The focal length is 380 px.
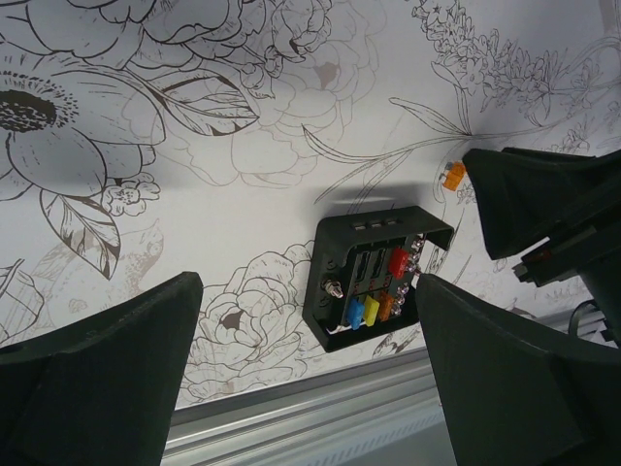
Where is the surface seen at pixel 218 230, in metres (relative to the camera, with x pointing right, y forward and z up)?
(-0.049, 0.202, 0.002)

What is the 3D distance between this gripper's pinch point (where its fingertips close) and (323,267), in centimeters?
8.9

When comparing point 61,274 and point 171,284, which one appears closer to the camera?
point 171,284

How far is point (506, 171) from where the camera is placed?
0.774 ft

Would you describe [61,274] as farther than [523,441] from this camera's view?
Yes

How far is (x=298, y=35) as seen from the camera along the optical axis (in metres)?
0.171

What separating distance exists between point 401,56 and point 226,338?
0.197 m

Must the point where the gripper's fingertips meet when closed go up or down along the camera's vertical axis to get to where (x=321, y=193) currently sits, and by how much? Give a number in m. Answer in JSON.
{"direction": "up", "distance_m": 0.042}

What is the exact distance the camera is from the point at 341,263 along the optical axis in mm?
216

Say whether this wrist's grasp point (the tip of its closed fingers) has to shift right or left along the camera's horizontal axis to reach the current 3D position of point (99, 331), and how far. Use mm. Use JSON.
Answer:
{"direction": "left", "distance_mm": 42}

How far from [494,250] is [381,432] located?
0.298m

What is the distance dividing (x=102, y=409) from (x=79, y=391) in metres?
0.011

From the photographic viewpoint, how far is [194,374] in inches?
9.76

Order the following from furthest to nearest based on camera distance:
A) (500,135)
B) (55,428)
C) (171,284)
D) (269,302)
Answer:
(500,135) > (269,302) > (171,284) > (55,428)

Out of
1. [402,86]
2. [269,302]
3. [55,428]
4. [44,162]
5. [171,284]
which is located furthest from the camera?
[269,302]

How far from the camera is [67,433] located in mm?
71

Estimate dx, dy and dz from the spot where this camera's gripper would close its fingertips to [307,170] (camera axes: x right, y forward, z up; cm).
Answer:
(0.4, 6.1, 5.3)

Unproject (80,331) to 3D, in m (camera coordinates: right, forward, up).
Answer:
(-0.053, 0.086, -0.022)

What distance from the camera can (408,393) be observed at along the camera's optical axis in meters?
0.429

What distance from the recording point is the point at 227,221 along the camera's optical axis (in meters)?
0.202

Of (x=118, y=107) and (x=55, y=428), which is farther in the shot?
(x=118, y=107)

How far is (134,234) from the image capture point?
0.181 metres

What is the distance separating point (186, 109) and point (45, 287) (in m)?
0.104

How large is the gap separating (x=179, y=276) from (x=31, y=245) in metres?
0.077

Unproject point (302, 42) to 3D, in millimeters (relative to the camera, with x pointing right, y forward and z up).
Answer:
(-4, 174, 88)

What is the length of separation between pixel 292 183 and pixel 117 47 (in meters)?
0.103

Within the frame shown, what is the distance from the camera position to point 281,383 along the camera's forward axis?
0.987 ft
